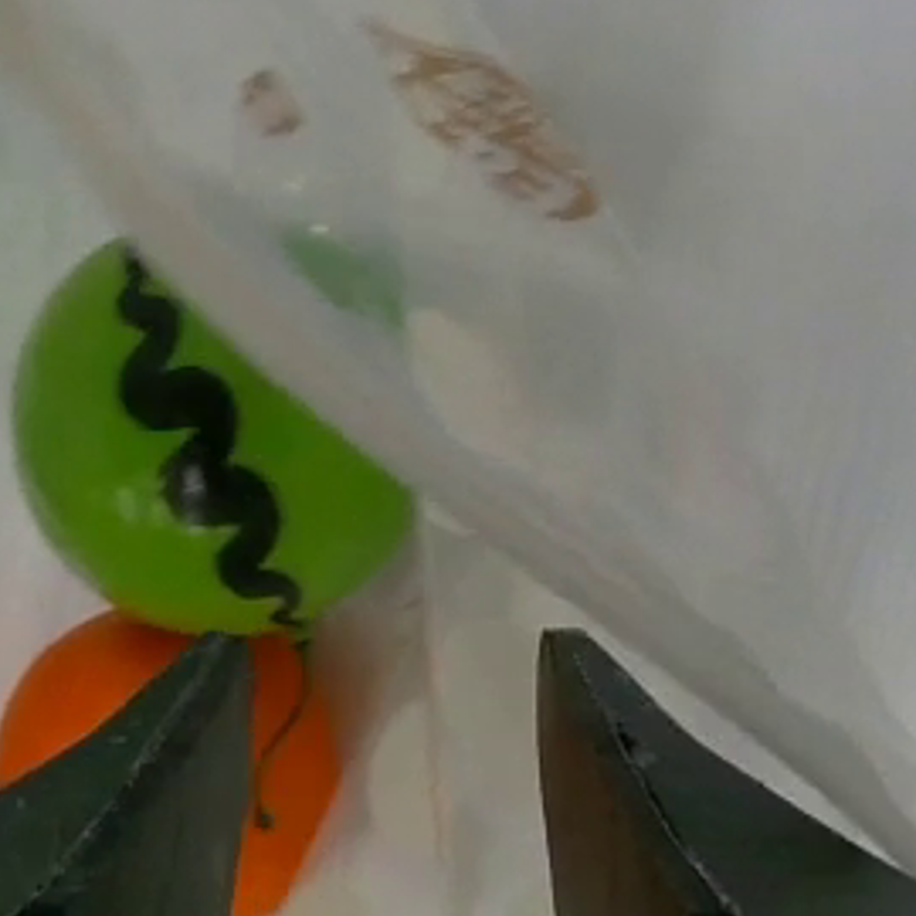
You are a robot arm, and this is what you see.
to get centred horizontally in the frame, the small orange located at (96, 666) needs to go right.
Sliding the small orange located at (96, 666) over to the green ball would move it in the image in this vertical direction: up.
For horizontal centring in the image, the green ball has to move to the right.
